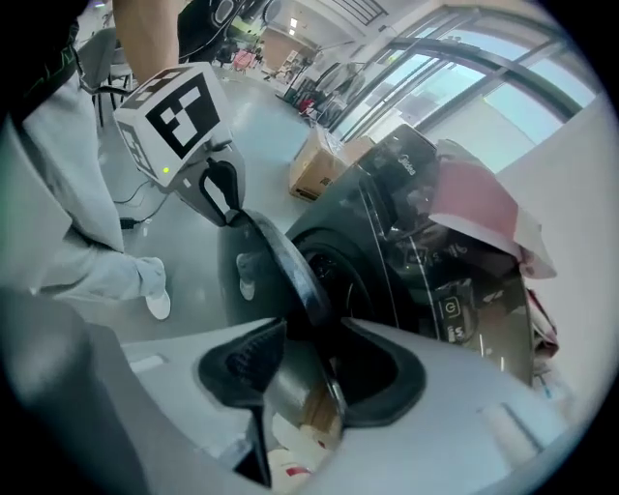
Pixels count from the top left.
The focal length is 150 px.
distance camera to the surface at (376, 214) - 8in
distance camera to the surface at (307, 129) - 78in
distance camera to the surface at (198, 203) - 6in
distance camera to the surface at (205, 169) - 5in
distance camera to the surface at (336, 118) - 76in
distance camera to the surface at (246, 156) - 43in
